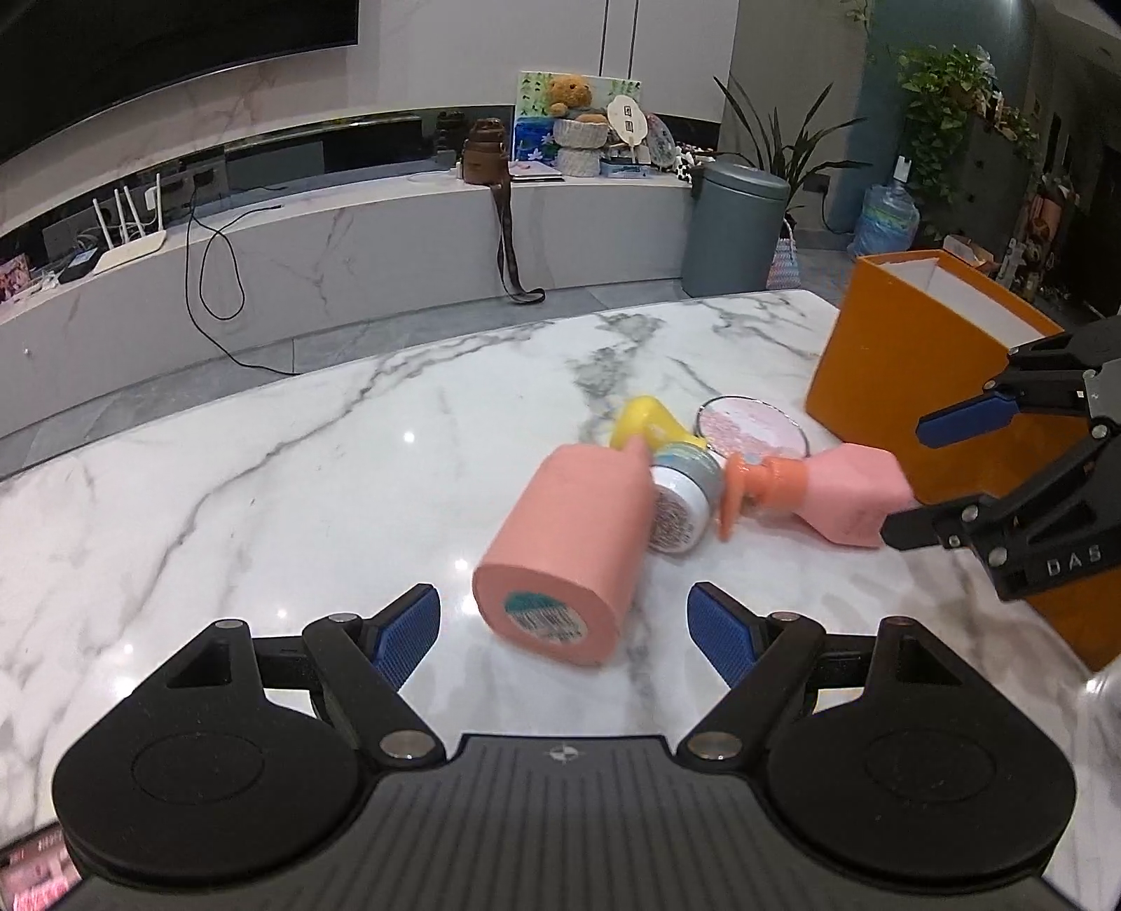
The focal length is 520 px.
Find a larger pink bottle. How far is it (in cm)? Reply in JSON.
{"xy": [554, 583], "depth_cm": 16.2}
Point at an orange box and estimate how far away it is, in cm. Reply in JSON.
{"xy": [924, 327], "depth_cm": 23.5}
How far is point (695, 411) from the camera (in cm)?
32.0
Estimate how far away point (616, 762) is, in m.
0.06
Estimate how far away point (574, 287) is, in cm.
137.1
